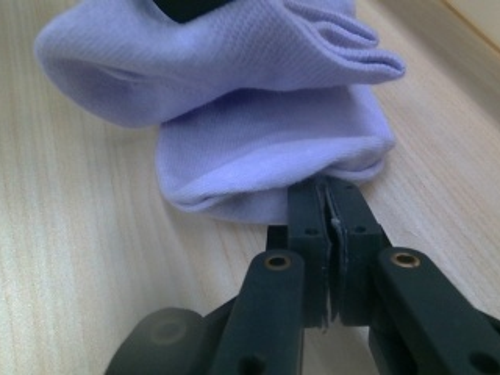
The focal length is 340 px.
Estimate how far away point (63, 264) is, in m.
0.11
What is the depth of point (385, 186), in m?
0.12
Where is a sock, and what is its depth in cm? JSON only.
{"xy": [139, 66], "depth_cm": 7.6}
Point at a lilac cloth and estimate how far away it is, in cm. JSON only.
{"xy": [246, 77], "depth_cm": 8.4}
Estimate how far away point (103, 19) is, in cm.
7.1
